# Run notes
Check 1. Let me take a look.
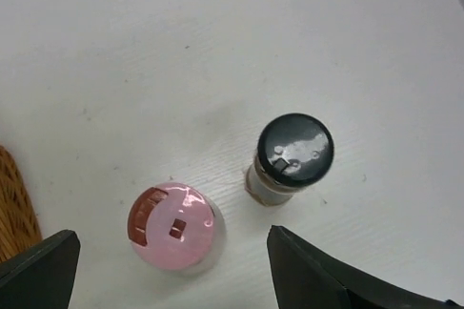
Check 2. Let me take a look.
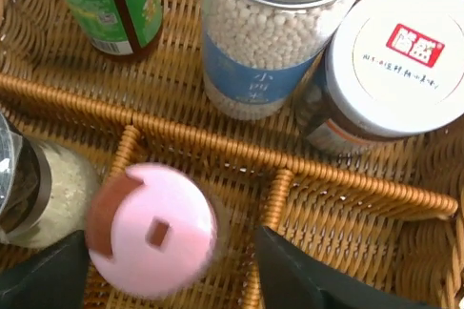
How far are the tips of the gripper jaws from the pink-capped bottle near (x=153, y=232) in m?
0.017 m

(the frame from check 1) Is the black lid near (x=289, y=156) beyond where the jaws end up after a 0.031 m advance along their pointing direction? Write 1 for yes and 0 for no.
1

